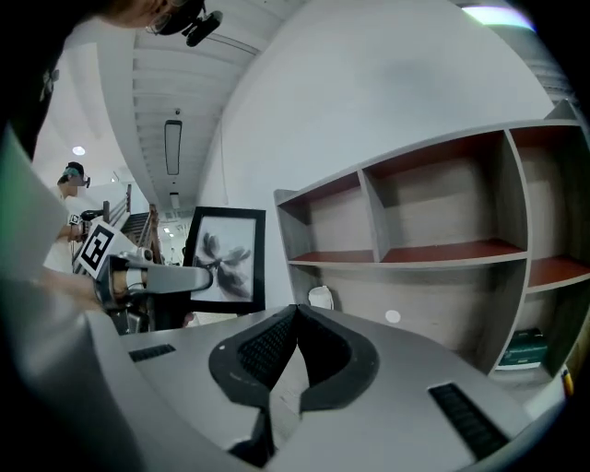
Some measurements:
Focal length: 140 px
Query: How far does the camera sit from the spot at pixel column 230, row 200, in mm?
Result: Approximately 1205 mm
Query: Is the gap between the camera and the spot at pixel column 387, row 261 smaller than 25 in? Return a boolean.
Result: True
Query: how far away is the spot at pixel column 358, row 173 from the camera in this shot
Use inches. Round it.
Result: Approximately 11 in
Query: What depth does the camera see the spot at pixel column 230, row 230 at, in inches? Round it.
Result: Approximately 7 in
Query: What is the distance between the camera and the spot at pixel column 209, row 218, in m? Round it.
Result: Approximately 0.19 m
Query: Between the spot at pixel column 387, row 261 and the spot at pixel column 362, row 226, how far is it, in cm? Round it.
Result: Approximately 17 cm
